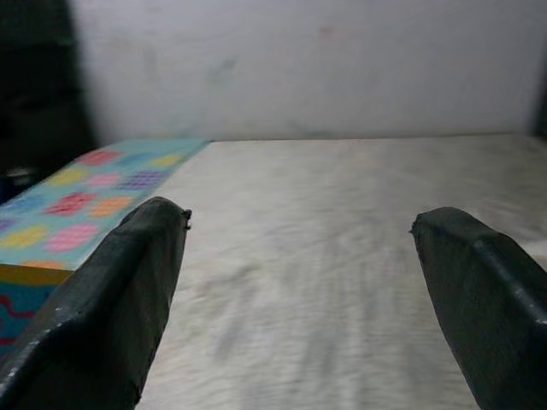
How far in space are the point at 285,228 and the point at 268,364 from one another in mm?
365

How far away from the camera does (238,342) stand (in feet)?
1.878

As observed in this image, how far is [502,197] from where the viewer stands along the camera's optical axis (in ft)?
2.831

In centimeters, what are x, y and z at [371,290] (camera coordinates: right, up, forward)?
(17.8, -16.1, 64.1)

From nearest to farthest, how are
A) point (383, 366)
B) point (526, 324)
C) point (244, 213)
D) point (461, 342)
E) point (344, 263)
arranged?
point (526, 324), point (461, 342), point (383, 366), point (344, 263), point (244, 213)

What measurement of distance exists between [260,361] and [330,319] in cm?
13.8

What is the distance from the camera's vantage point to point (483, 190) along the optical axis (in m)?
0.894

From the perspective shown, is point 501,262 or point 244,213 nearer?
point 501,262

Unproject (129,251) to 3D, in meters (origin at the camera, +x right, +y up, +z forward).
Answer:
(-0.028, -0.010, 0.069)

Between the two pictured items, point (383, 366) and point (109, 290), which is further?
point (383, 366)

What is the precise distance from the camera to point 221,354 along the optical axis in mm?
556

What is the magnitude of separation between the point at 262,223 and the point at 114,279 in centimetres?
81.6

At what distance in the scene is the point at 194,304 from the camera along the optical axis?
0.658 metres

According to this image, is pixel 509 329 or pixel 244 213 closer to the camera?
pixel 509 329

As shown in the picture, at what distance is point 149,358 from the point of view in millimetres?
78

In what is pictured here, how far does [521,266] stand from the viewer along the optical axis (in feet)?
0.218

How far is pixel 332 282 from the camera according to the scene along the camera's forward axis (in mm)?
671

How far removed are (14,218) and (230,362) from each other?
91.0 centimetres

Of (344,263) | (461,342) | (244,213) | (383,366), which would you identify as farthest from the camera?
(244,213)

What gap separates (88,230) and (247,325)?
59.3 cm

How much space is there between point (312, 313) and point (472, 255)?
566 mm

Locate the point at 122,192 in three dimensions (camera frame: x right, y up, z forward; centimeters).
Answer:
(-48.6, 3.2, 112.5)

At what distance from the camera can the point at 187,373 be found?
0.531 metres
